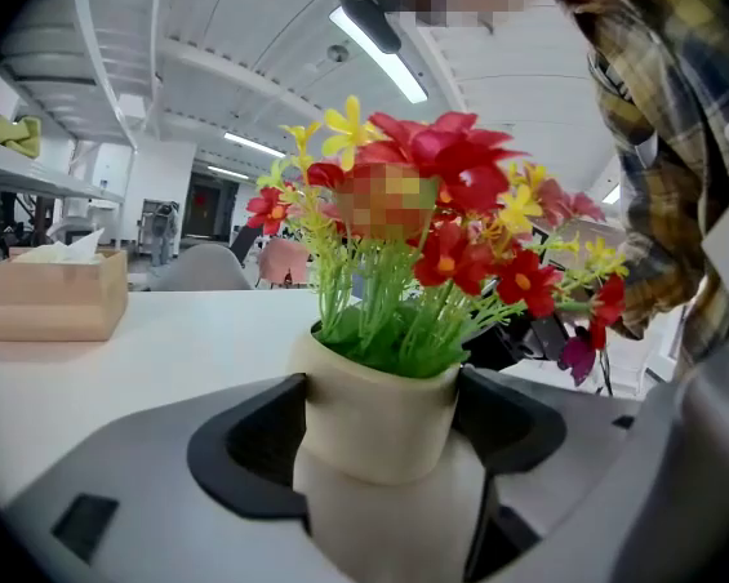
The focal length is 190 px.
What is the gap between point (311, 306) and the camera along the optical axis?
16.04 inches

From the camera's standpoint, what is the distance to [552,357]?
137mm

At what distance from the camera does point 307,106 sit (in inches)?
81.62

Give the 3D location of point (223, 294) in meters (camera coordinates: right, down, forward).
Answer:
(-0.283, 0.010, 0.352)

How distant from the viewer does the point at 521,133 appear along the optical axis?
63.04 inches

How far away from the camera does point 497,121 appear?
5.253 ft

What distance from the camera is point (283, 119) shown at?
98.58 inches

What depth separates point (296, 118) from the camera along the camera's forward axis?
245.5cm

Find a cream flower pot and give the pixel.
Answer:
(379, 421)

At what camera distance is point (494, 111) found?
4.771 feet

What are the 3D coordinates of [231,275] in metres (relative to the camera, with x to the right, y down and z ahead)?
(-0.655, -0.071, 0.870)
